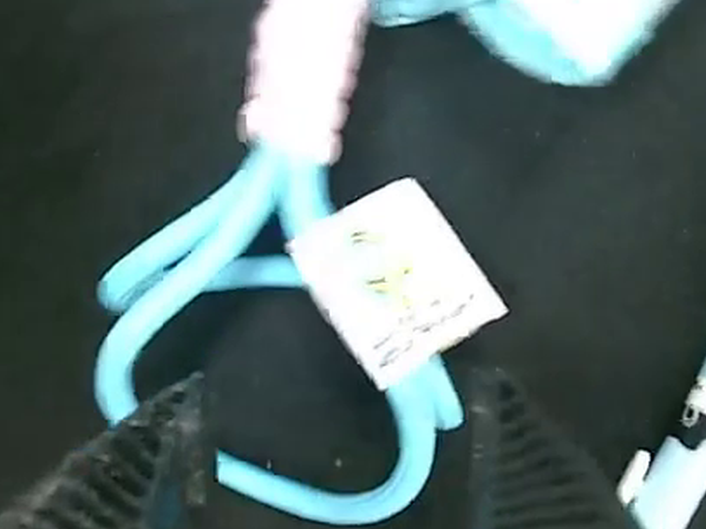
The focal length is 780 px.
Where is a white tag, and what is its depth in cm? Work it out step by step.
Location: (396, 280)
Edges: (348, 207), (439, 350)
Apparent size = sqrt((439 - 348)^2 + (350 - 207)^2) = 169 px
Real size ≈ 3.2 cm
Distance from the camera = focal length * real size / apparent size = 780 * 3.2 / 169 = 14.8 cm
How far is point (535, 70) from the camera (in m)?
0.150
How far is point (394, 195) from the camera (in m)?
0.148
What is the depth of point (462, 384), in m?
0.164
